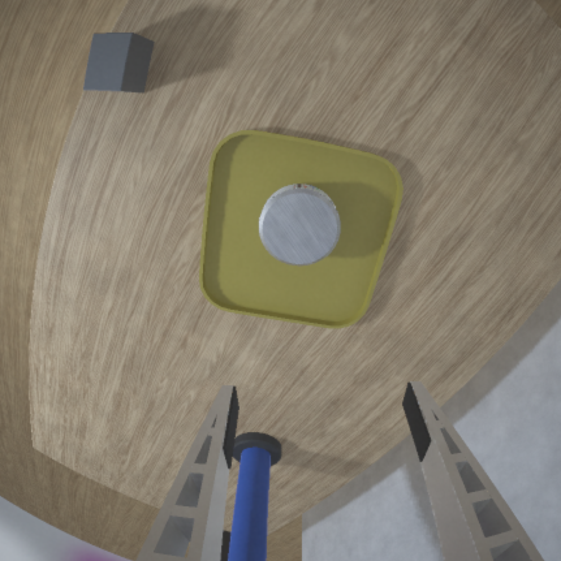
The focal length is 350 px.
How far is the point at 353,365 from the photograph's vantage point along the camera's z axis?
0.47 meters

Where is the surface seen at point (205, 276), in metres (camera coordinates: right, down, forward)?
(-0.093, -0.005, 0.420)

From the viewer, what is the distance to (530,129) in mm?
312

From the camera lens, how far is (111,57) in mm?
260

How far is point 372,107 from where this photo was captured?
1.066ft

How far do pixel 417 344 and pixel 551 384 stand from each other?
292 mm

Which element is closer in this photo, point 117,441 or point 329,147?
point 329,147

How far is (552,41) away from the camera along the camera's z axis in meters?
0.25

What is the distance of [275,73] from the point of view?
315 millimetres

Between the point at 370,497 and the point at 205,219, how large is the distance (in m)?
0.76

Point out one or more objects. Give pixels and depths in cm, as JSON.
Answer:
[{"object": "block", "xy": [119, 63], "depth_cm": 26.3}, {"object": "can", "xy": [300, 225], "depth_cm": 35.0}, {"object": "tray", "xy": [273, 283], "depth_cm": 42.0}]

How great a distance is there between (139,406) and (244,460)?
7.97 inches

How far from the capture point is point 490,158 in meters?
0.34

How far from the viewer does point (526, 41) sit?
0.862ft

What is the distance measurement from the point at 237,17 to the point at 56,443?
88.0 cm

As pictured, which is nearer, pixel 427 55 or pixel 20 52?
pixel 427 55

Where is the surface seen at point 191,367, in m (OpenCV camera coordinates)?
(-0.133, 0.128, 0.492)

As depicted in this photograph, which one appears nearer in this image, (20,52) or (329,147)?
(329,147)
